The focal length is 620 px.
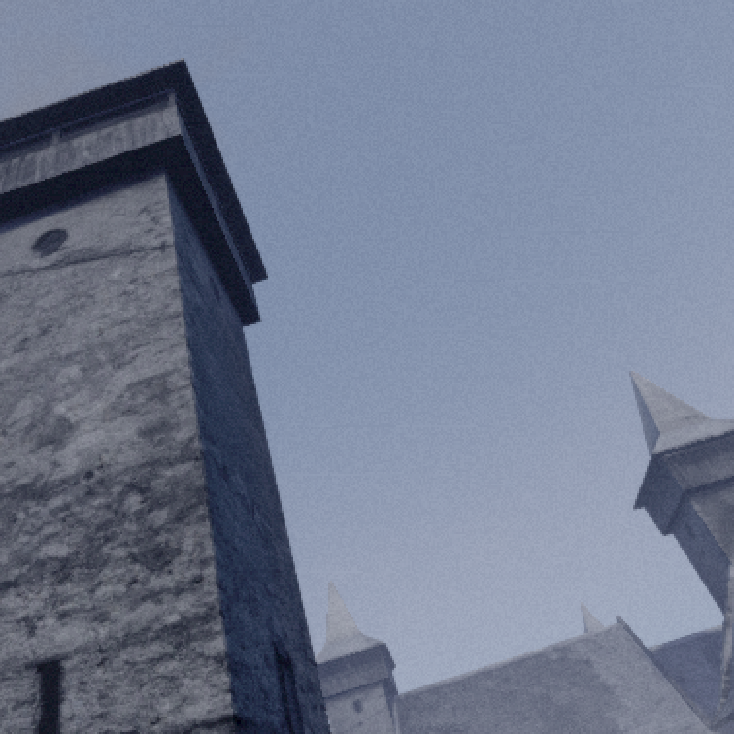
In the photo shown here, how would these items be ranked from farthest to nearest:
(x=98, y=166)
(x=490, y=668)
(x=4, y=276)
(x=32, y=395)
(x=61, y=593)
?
(x=490, y=668)
(x=98, y=166)
(x=4, y=276)
(x=32, y=395)
(x=61, y=593)

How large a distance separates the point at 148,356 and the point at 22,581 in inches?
96.4

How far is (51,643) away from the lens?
4.65m

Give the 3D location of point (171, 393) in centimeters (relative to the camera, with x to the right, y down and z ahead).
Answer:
(-197, 26, 602)

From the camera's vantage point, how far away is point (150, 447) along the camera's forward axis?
5654 millimetres

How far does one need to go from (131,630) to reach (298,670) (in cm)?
240

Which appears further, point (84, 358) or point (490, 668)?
point (490, 668)

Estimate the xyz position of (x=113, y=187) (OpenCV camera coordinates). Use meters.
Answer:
(-3.64, -2.56, 8.58)

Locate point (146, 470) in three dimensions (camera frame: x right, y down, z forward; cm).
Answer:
(-204, 95, 550)

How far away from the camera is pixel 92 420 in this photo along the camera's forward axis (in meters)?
5.99

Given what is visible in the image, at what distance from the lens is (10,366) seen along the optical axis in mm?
6701

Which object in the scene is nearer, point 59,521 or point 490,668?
point 59,521

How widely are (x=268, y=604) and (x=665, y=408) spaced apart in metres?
24.4

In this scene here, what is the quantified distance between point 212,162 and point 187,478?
6.83m

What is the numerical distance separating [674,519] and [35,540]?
81.9 ft

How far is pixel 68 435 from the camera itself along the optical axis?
5916 millimetres

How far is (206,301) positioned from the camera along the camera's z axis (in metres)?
8.39

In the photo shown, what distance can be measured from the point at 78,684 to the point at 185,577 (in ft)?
3.46

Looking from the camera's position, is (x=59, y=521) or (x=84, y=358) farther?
(x=84, y=358)

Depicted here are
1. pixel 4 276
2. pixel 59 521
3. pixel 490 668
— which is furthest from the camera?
pixel 490 668

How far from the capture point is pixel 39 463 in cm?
577

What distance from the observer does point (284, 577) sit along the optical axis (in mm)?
7319

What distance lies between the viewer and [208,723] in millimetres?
4133
